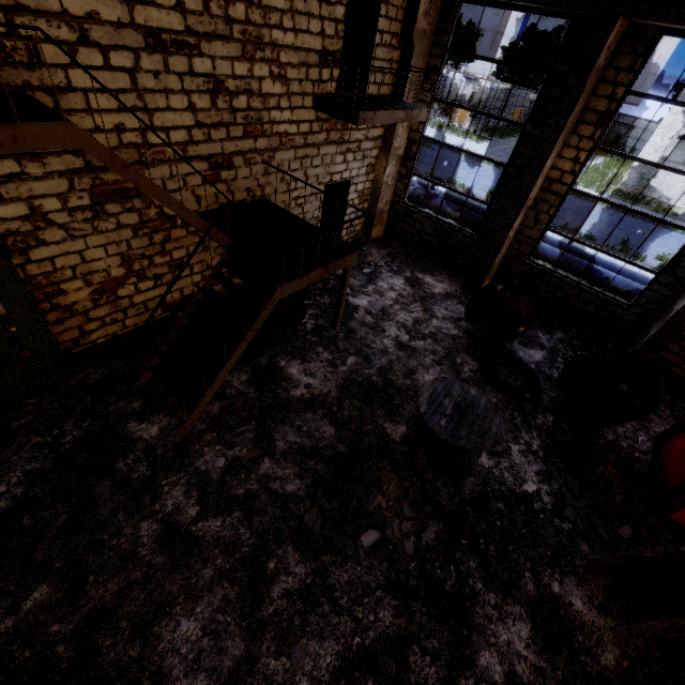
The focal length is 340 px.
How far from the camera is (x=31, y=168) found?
16.0 feet

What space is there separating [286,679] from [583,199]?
2896 cm

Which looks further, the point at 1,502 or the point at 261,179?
the point at 261,179

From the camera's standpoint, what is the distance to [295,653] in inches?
161

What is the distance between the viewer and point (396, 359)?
322 inches

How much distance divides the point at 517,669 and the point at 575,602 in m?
1.40

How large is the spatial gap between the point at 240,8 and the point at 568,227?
18.8m

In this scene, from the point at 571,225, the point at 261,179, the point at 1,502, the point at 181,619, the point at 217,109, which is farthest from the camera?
the point at 571,225

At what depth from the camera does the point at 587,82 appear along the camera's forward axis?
278 inches

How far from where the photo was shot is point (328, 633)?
4.31 m

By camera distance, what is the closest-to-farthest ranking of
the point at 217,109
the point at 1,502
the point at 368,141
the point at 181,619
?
the point at 181,619 → the point at 1,502 → the point at 217,109 → the point at 368,141

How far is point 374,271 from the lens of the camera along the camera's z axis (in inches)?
433

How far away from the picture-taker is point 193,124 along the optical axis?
6199 mm

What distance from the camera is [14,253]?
526 centimetres

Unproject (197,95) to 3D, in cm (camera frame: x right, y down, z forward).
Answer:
(-254, -432, 600)

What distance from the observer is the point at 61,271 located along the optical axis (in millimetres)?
5871

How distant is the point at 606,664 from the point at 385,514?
3.34 metres

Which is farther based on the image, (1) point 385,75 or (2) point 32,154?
(1) point 385,75

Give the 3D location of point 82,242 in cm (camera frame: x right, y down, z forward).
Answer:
(-446, -172, 588)

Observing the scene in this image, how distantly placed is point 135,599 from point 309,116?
9471 millimetres

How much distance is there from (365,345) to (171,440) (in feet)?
15.0

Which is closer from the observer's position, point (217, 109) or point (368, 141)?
point (217, 109)

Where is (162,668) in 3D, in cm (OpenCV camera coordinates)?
(-204, 368, 387)
